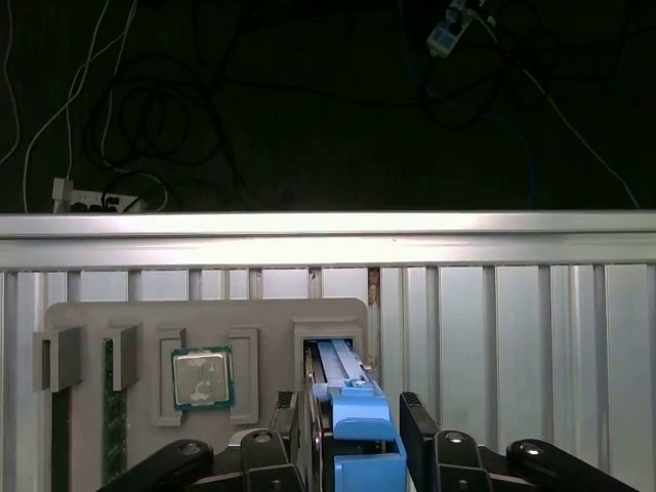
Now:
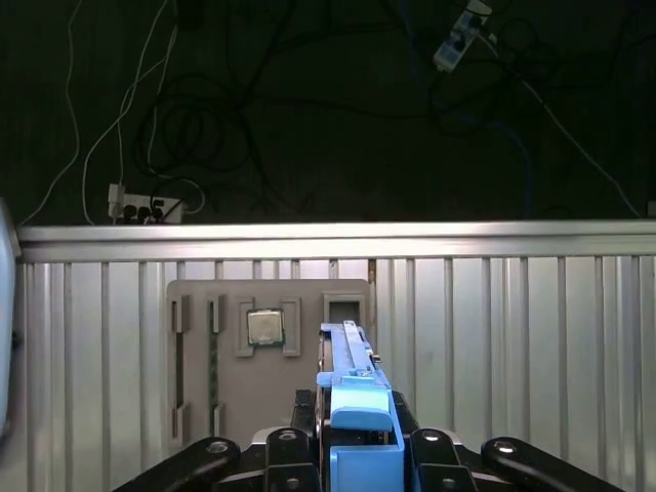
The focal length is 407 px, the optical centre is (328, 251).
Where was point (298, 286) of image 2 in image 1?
[257, 311]
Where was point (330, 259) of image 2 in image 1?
[310, 268]
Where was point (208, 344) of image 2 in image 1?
[103, 411]
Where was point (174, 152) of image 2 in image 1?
[132, 142]
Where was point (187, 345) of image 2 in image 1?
[77, 409]
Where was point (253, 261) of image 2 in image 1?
[189, 271]
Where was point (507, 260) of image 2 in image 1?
[575, 270]
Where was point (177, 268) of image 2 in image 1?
[68, 281]
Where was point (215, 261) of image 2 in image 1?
[129, 271]
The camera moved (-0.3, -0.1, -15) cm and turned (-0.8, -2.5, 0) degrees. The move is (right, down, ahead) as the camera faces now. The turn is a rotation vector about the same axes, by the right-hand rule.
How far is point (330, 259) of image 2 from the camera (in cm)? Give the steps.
Match in image 1: (310, 268)
Lens distortion: small
Corrected for the turn = (310, 268) rotated by (0.8, 2.5, 0) degrees = (328, 262)
Parallax in y = 262 - 259 = 3 px, too small to triangulate
Depth ~ 42.6 cm
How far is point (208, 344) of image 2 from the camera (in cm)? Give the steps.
Match in image 1: (103, 411)
Lens distortion: small
Corrected for the turn = (103, 411) rotated by (0.8, 2.5, 0) degrees = (127, 401)
Parallax in x = 127 - 208 = -81 px
Pixels from centre = 127 - 328 = -201 px
Depth = (focal length * move right - pixels from centre * move ahead) / parallax = (407 * (-0.3) - (-201) * (-15)) / (-81) = (-122.1 - 3015) / (-81) = -3137.1 / (-81) = 38.7 cm
